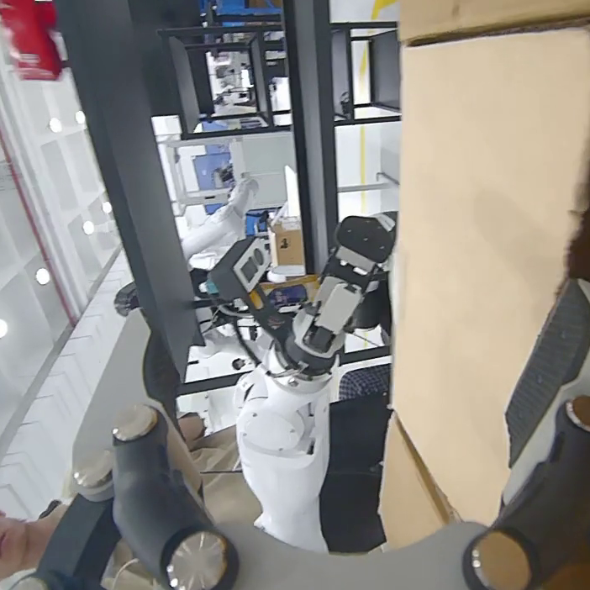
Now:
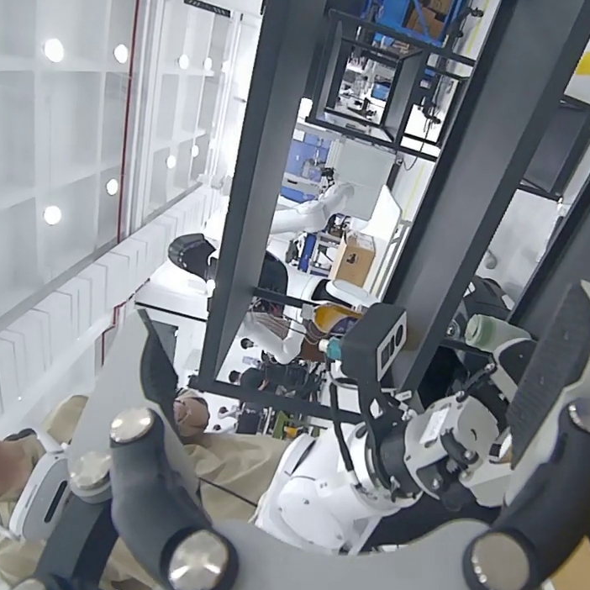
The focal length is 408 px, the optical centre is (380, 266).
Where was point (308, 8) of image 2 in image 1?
[114, 54]
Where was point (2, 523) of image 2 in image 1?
hidden
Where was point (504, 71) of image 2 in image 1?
[302, 38]
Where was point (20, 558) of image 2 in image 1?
out of view
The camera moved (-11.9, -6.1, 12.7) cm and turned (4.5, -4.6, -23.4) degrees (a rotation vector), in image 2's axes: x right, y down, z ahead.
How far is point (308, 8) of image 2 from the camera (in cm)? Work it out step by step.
Match in image 1: (114, 54)
Lens distortion: too large to triangulate
Estimated depth ≈ 57.9 cm
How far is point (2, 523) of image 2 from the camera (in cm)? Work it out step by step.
Match in image 1: hidden, so can't triangulate
Estimated depth ≈ 74.9 cm
